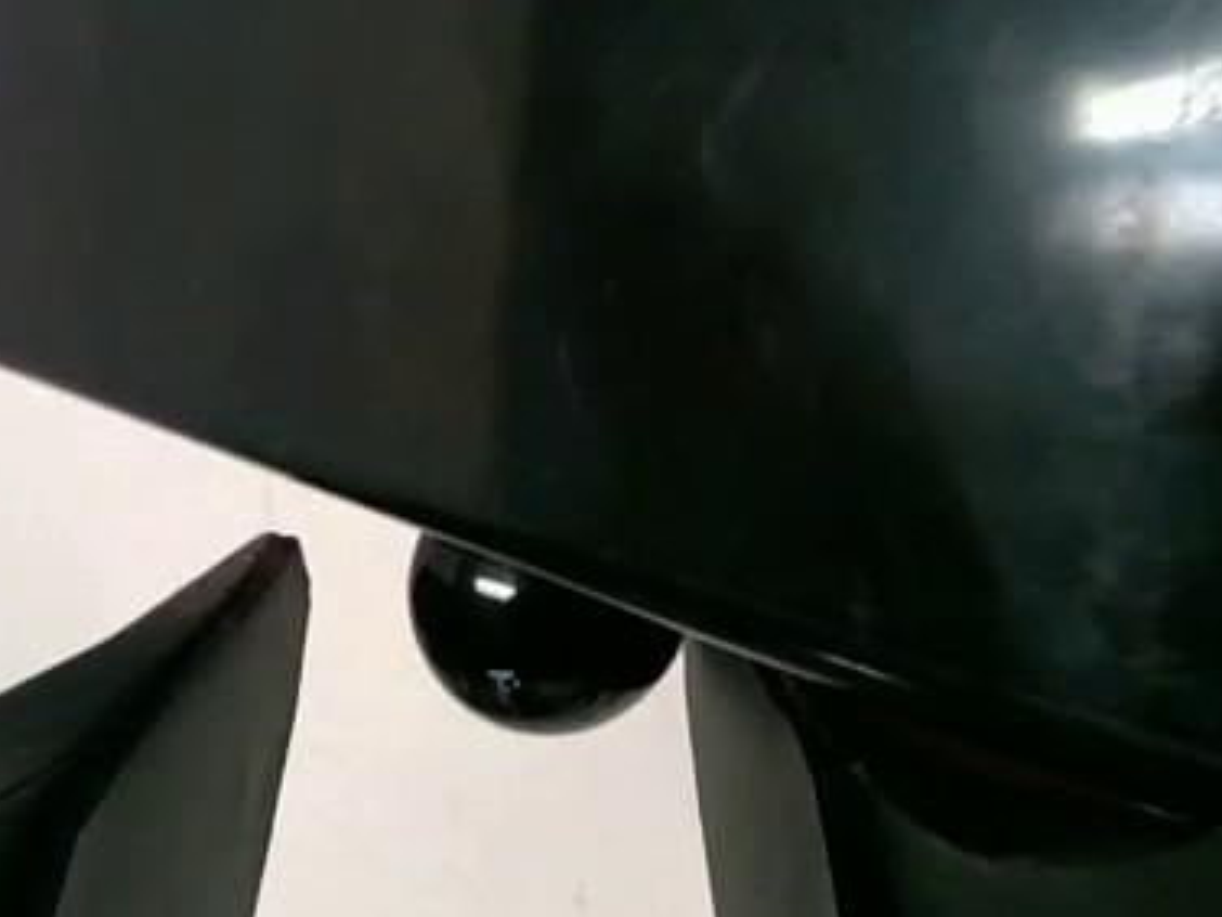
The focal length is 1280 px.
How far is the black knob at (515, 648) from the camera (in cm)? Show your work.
Physical span ~ 2.6 cm
Opposite edges: (411, 607), (637, 697)
Span in the image = sqrt((637 - 411)**2 + (697 - 607)**2) = 243 px
Depth = focal length * physical span / span in the image = 1280 * 2.6 / 243 = 13.7 cm
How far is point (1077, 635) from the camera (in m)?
0.071
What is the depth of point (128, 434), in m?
0.487
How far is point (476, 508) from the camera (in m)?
0.100
